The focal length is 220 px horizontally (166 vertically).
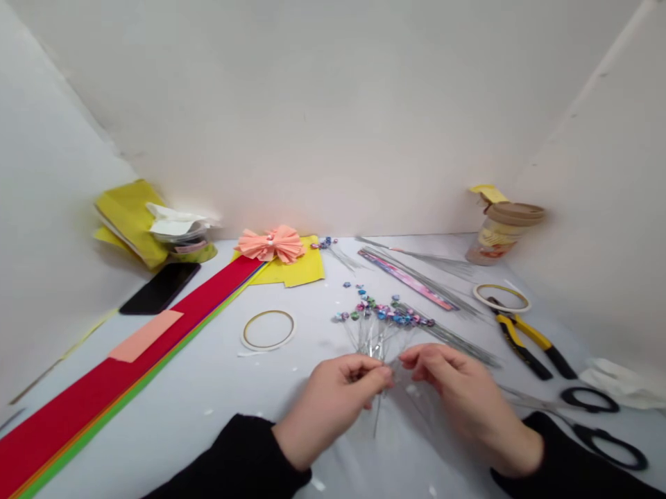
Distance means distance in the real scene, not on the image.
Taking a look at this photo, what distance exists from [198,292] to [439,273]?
49.0 cm

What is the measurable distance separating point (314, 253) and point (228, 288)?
0.208 meters

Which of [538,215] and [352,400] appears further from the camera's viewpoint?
[538,215]

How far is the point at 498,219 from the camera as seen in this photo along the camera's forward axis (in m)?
0.408

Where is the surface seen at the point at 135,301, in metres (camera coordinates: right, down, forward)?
(-0.371, 0.132, 0.422)

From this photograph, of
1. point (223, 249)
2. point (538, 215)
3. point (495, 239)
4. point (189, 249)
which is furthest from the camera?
point (223, 249)

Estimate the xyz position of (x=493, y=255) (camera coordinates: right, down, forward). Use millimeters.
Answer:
(343, 17, 454)

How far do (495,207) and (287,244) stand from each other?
432 millimetres

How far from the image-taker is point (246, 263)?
0.488m

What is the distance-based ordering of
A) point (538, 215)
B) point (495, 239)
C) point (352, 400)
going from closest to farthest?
point (352, 400) → point (538, 215) → point (495, 239)

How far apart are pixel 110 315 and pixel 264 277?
267 millimetres

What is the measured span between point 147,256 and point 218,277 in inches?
5.61

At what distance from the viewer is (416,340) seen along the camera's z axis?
1.111 feet

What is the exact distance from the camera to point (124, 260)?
400 millimetres

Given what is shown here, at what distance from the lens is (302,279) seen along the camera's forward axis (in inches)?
18.16

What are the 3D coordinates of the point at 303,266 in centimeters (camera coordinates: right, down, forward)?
(-6.7, 5.1, 49.6)

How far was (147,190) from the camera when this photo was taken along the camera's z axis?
0.465 meters

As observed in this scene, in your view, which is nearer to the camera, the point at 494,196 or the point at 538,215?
the point at 538,215

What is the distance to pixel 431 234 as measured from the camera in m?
0.616

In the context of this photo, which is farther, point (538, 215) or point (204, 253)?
point (204, 253)

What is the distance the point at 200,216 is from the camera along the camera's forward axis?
532mm

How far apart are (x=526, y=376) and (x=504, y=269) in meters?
0.280

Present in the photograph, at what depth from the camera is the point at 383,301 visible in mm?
401
